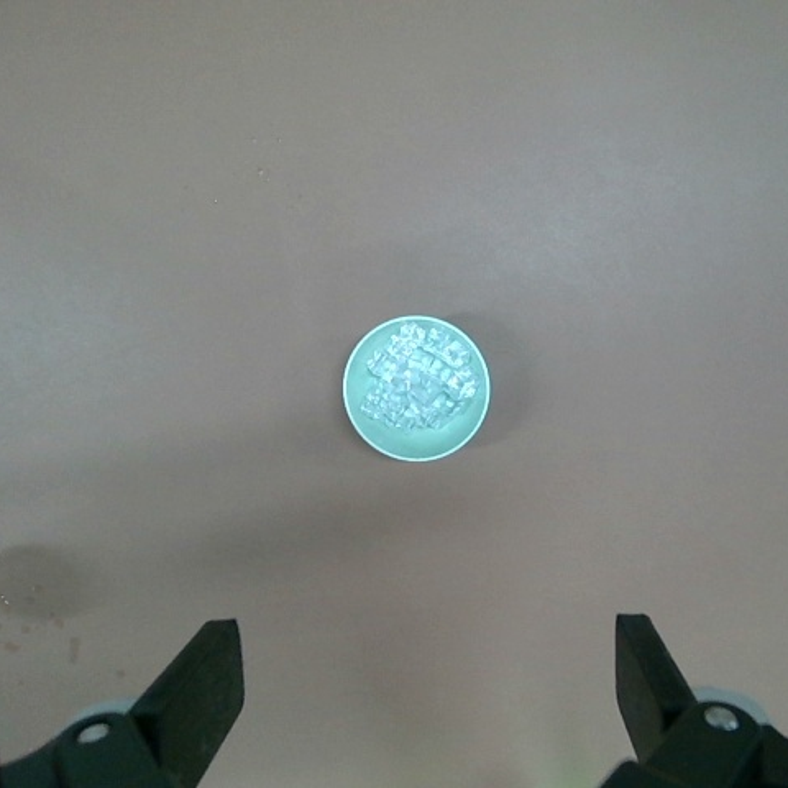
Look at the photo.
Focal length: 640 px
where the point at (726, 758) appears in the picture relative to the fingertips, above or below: Below
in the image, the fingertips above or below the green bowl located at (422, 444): Below
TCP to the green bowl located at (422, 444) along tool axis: 0.447 meters
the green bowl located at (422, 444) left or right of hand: Left
